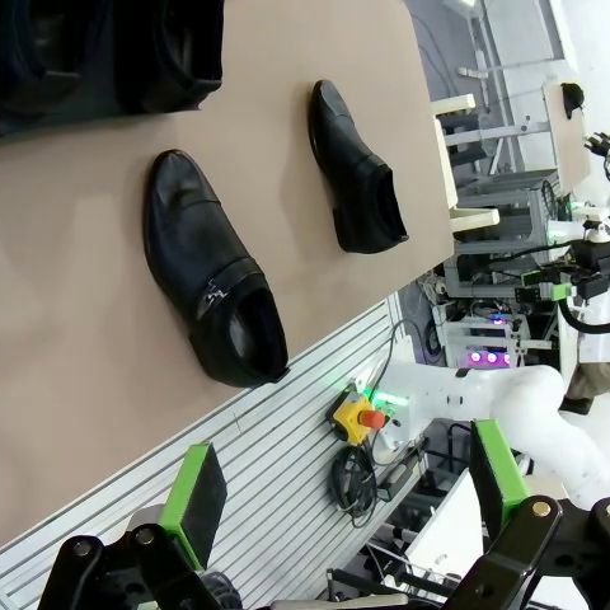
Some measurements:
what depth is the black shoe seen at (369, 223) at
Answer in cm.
66 centimetres

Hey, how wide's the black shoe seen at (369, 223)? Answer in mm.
85 millimetres

